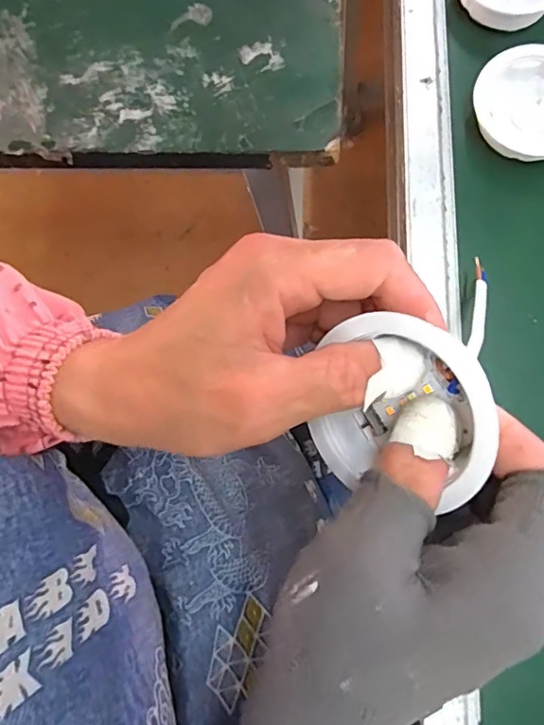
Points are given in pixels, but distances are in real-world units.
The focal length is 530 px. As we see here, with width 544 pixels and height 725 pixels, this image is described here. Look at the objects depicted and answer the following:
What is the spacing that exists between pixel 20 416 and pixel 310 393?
0.12 m

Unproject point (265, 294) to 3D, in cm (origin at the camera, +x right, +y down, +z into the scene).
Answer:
(-0.2, -2.4, 17.9)

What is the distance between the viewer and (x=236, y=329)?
183mm

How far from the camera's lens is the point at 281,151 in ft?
1.15

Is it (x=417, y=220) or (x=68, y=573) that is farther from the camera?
(x=417, y=220)

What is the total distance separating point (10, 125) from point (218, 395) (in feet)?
1.03

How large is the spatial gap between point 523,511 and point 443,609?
3.8 centimetres

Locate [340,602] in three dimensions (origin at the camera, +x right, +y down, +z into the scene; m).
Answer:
(0.021, 0.068, 0.165)

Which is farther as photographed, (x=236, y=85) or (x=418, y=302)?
(x=236, y=85)

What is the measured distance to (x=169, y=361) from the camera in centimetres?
18.7

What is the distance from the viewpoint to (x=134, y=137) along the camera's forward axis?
0.36 meters

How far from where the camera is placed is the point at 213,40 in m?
0.37

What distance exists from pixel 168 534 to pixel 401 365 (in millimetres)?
213

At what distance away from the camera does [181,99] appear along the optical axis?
0.36 meters

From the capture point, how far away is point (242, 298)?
179 mm

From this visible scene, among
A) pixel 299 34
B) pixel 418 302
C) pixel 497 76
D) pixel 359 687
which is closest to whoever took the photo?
pixel 359 687

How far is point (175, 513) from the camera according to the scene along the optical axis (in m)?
0.35

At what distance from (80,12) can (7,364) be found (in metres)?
0.31

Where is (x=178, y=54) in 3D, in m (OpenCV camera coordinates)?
(-0.068, -0.226, 0.368)

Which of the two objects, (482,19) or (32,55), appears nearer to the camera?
(482,19)

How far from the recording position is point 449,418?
0.19 metres

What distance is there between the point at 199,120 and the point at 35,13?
0.16m

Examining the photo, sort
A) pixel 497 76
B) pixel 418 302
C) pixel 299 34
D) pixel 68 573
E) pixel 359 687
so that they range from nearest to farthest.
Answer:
pixel 359 687, pixel 418 302, pixel 68 573, pixel 497 76, pixel 299 34
